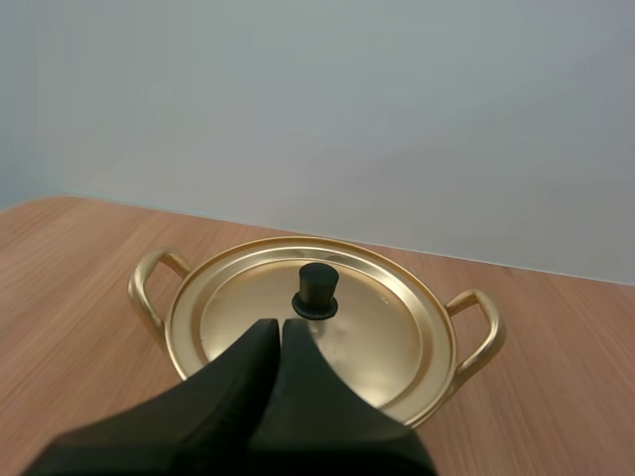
| estimated depth of pixel <327, 61> | 14 in |
| pixel <378, 272> distance from lens | 11 in |
| depth order pixel <534, 174> vs pixel <109, 274> - farther | Pixel <534, 174> |
| pixel <594, 425> z-depth | 11 in |
